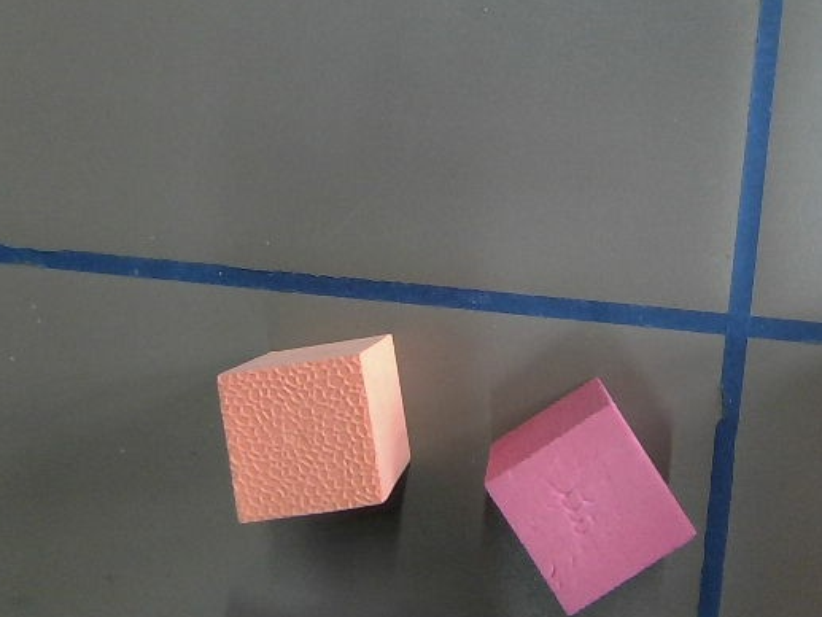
the block at <573, 481> width, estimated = 2.3 in.
